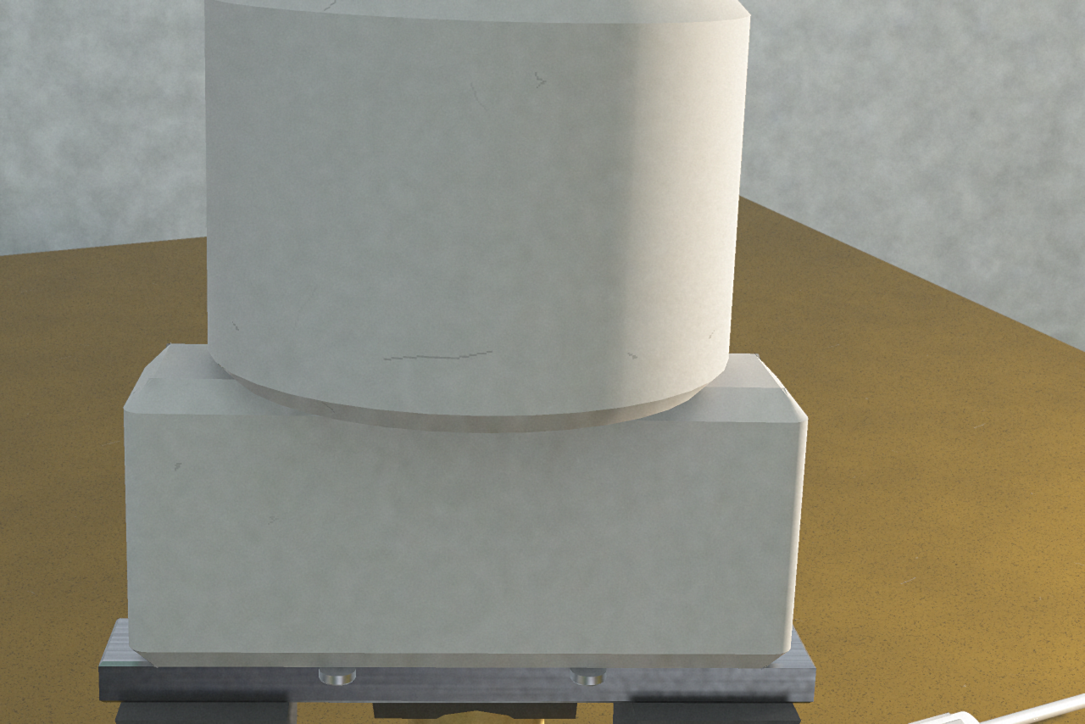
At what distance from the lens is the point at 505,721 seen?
2.031 feet

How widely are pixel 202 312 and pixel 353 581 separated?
1.187 metres

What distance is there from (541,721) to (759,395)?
419 mm

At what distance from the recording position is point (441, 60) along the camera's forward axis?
19.9cm

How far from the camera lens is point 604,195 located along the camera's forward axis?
0.206m

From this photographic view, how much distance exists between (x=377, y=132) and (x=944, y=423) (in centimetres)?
102.9

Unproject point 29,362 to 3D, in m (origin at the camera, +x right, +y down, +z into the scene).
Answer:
(-0.365, 0.000, 1.280)

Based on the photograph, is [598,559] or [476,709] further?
[476,709]

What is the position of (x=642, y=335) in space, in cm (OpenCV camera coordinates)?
(1.2, -0.3, 21.4)

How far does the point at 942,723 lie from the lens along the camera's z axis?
78.3 cm

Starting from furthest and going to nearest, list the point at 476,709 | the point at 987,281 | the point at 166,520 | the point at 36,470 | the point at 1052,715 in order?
the point at 987,281
the point at 36,470
the point at 1052,715
the point at 476,709
the point at 166,520

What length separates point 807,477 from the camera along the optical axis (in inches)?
43.22

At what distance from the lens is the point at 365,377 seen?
21.0cm

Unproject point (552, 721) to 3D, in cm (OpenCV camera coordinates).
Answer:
(0.4, 16.4, 82.0)

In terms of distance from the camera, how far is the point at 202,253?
5.101ft

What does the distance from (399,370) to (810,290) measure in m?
1.290

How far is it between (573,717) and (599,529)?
39.7 cm

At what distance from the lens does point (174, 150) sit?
145.26 inches

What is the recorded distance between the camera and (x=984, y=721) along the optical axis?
0.799 metres

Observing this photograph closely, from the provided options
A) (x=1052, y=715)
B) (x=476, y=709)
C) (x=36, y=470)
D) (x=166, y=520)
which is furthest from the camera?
(x=36, y=470)

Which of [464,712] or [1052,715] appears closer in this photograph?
[464,712]

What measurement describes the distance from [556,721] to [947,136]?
2.991 m
